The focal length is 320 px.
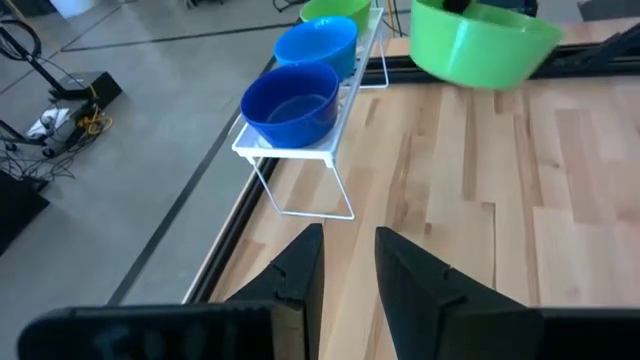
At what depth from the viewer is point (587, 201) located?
1.332 feet

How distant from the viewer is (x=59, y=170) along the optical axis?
242.9 cm

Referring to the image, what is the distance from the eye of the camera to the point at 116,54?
369.5 cm

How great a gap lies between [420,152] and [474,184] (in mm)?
101

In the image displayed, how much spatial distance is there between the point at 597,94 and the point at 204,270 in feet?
2.19

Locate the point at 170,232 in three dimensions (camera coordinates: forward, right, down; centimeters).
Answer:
(173.1, -81.7, 26.6)

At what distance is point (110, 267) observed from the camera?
5.510ft

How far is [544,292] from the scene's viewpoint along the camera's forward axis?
35.4cm

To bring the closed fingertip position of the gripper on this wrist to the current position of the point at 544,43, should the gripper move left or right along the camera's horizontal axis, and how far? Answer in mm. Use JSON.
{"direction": "right", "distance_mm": 150}

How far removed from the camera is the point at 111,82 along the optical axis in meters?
2.98

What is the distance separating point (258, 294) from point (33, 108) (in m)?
4.02

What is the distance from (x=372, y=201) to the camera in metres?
0.49

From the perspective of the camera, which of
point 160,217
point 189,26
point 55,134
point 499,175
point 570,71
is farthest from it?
point 189,26

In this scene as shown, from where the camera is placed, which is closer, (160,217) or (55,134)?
(160,217)

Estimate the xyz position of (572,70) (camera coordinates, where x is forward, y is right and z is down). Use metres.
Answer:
(0.543, 0.423, -0.191)

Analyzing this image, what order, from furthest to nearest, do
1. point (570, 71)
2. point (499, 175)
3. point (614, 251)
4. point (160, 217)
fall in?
point (160, 217)
point (570, 71)
point (499, 175)
point (614, 251)

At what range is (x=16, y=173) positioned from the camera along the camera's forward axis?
240.0 cm

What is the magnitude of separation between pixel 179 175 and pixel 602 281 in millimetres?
2073

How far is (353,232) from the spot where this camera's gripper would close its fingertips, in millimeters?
361

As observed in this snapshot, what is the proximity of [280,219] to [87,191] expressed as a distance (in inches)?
88.74

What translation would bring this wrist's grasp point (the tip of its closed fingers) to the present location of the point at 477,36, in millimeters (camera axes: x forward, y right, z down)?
(120, 101, -124)

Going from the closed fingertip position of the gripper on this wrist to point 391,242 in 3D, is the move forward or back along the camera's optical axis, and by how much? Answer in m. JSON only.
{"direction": "back", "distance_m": 0.019}

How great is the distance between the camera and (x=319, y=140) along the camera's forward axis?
0.37 meters

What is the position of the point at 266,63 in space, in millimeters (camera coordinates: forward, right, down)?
(2707, -471, -1001)

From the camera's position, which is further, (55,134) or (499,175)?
(55,134)

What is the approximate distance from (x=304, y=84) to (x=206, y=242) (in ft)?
4.55
